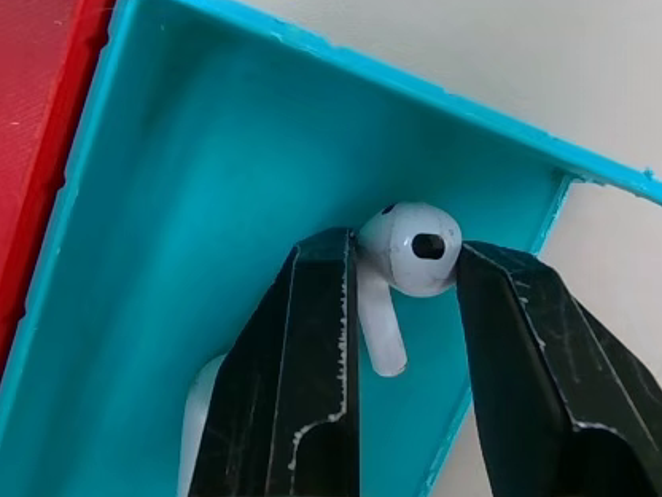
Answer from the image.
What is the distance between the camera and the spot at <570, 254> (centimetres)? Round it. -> Somewhere near 11 cm.
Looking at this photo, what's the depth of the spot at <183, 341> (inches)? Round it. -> Its depth is about 4 in.
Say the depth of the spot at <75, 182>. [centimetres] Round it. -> Approximately 8 cm.
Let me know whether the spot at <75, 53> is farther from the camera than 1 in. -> yes
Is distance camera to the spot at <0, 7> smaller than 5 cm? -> no
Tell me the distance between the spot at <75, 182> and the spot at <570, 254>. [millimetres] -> It comes to 82 mm.
